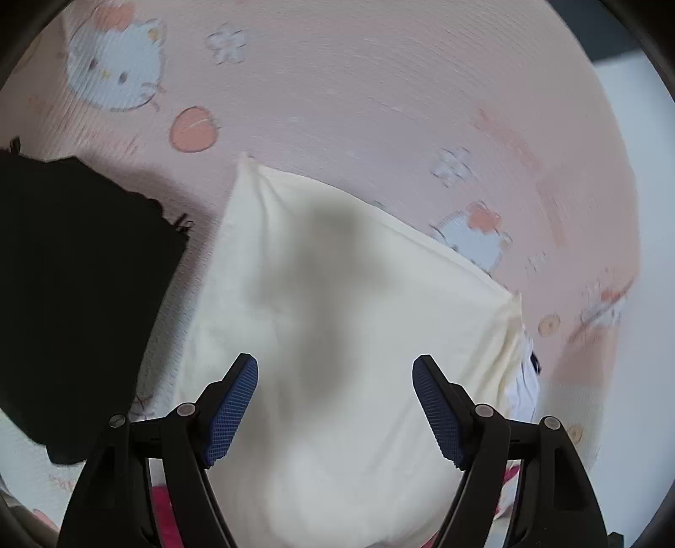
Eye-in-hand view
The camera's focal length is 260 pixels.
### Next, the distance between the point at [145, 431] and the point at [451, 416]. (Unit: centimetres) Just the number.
10.3

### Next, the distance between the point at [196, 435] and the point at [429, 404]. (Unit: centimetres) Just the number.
8.7

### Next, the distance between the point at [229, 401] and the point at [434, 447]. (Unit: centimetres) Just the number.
35.1

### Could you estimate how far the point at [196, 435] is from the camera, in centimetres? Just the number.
6.2

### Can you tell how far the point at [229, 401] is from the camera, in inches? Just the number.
3.2

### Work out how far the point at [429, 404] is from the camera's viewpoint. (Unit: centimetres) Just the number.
9.3

